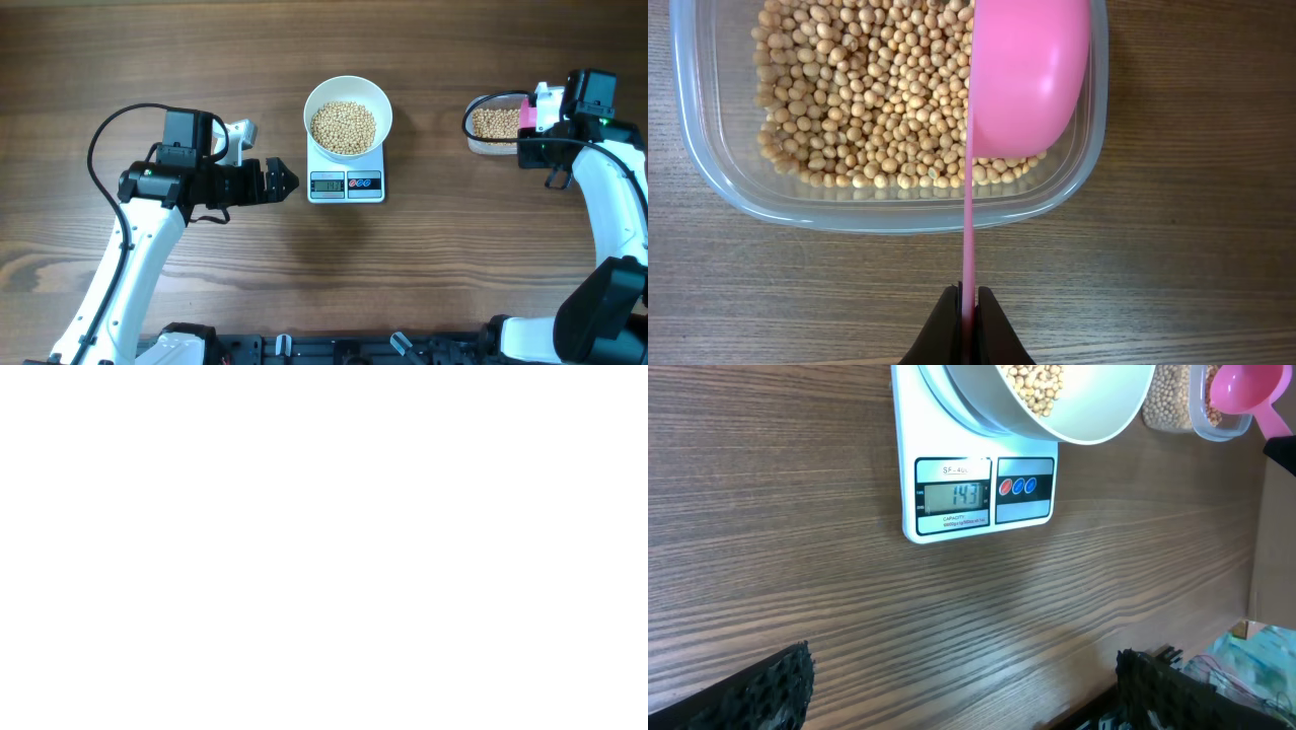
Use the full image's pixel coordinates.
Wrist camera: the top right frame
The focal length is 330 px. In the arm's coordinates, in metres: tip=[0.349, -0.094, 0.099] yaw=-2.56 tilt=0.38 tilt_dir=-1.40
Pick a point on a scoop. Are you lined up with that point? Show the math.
Scoop: at (1025, 82)
Where the gripper would land: (940, 223)
Offset right in the image ~ 0.016 m
Offset up in the image ~ 0.064 m
Image right, in the arm's axes = (cos(yaw), sin(yaw)) = (cos(-2.56), sin(-2.56)) = (-0.836, -0.549)
Image up, in the arm's axes = (-sin(yaw), cos(yaw)) = (0.549, -0.836)
Move = offset right * image right + offset up * image up = 0.016 * (-0.836, -0.549) + 0.064 * (0.549, -0.836) = (0.022, -0.062) m
Target = tip + move = (0.349, -0.094) + (0.022, -0.062) = (0.371, -0.156) m
Distance to move = sqrt(0.022**2 + (-0.062)**2) = 0.066 m
Lined up (within 0.02 m)? 0.066 >= 0.02, so no
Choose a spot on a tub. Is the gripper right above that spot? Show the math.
Tub: at (709, 173)
Where the gripper would land: (940, 223)
Offset right in the image ~ -0.088 m
Offset up in the image ~ 0.035 m
Image right, in the arm's axes = (cos(yaw), sin(yaw)) = (cos(-2.56), sin(-2.56)) = (-0.836, -0.549)
Image up, in the arm's axes = (-sin(yaw), cos(yaw)) = (0.549, -0.836)
Move = offset right * image right + offset up * image up = -0.088 * (-0.836, -0.549) + 0.035 * (0.549, -0.836) = (0.093, 0.019) m
Target = tip + move = (0.349, -0.094) + (0.093, 0.019) = (0.442, -0.075) m
Distance to move = sqrt(0.093**2 + 0.019**2) = 0.095 m
Lined up (within 0.02 m)? 0.095 >= 0.02, so no
